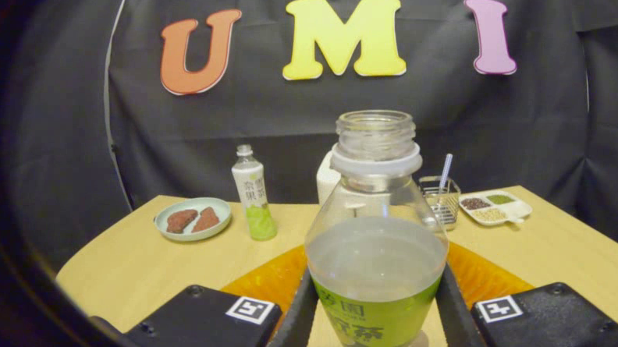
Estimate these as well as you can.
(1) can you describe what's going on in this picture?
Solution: a gripper holds an open clear bottle with a green label over a light wooden table with dishes of food and another bottle, in front of a black curtain with colorful letters.
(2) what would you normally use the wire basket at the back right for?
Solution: holding or draining small items
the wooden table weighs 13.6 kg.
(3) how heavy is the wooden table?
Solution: the wooden table weighs 13.6 kg.
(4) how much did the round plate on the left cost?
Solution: i can't tell its price from the photo.
(5) Given the table @ 575,253 and the point at 506,73, return the one farther from the camera.
Solution: point at 506,73
